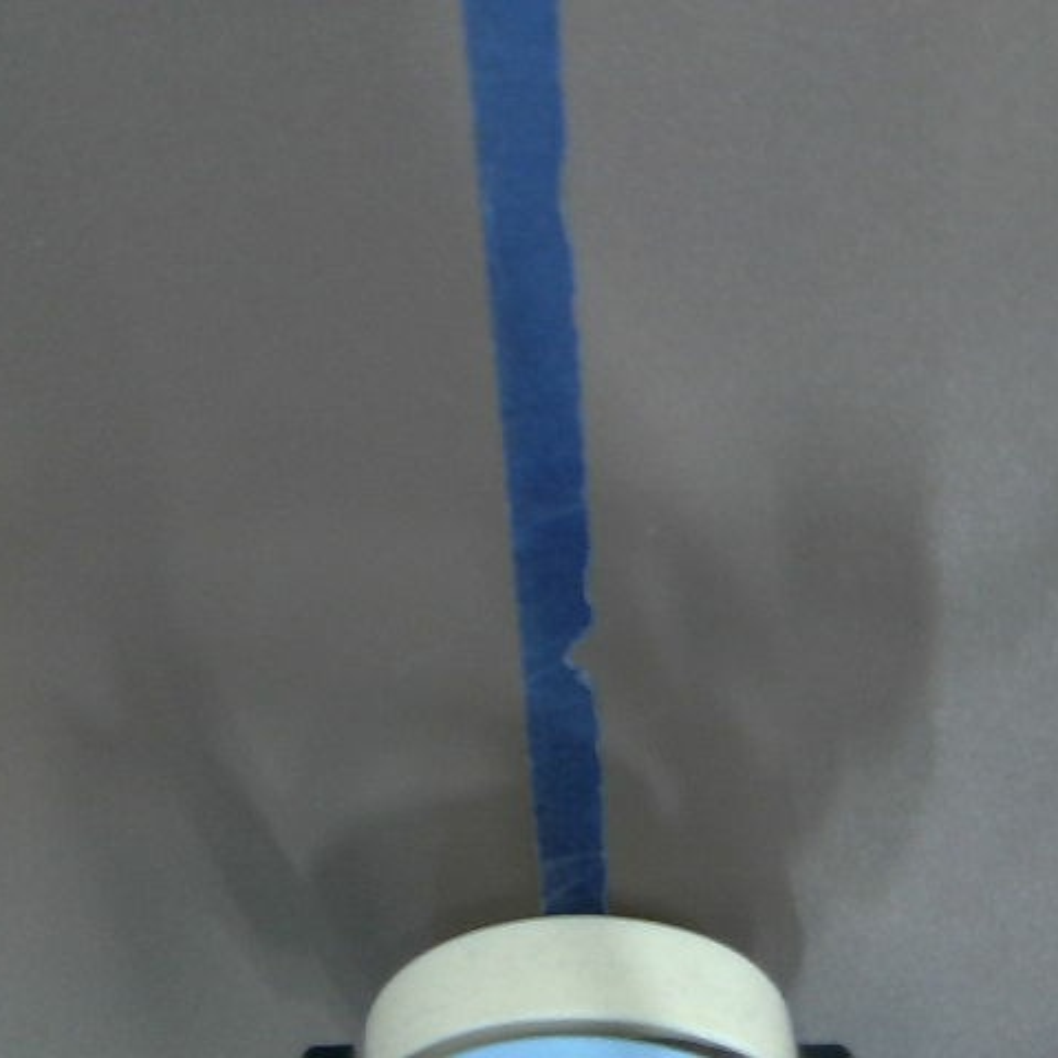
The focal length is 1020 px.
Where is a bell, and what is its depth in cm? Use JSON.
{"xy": [567, 999], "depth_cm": 12.1}
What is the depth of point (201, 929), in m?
0.167
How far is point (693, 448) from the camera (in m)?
0.127
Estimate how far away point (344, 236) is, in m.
0.120
